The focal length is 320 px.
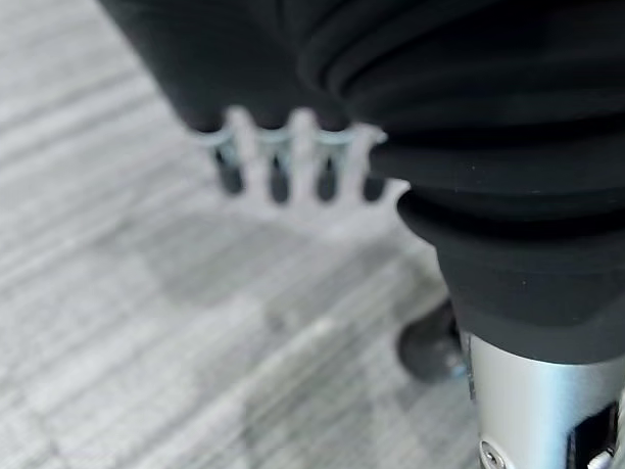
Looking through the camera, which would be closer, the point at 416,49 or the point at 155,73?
the point at 416,49

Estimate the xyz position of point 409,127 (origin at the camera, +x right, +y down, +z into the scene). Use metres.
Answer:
(0.021, -0.024, 0.072)

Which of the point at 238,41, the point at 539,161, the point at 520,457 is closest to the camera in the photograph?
the point at 539,161

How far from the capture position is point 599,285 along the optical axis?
7.5 centimetres

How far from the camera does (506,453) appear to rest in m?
0.117

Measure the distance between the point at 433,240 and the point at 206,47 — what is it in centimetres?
8.2

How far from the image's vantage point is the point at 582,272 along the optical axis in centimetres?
6.5

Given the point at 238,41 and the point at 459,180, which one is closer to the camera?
the point at 459,180

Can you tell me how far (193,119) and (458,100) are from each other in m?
0.096

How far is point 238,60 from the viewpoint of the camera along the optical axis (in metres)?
0.099

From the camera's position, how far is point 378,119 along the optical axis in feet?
0.248

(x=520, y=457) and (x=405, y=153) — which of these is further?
(x=520, y=457)

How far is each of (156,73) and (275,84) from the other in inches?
1.44

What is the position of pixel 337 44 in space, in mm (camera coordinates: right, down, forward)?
(5, -38, 68)

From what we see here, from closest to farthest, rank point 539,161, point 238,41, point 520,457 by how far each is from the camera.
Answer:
point 539,161, point 238,41, point 520,457

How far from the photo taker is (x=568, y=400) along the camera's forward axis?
0.094 meters

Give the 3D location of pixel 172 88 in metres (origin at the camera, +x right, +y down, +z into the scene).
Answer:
(-0.046, -0.048, 0.110)

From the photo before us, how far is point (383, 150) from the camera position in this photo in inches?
3.08

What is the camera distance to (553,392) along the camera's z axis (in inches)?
3.72

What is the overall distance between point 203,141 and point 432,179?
10.5 centimetres

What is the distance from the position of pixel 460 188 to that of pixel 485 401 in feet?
0.294

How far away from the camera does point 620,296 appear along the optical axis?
0.079 meters

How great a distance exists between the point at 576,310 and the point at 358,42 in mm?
81
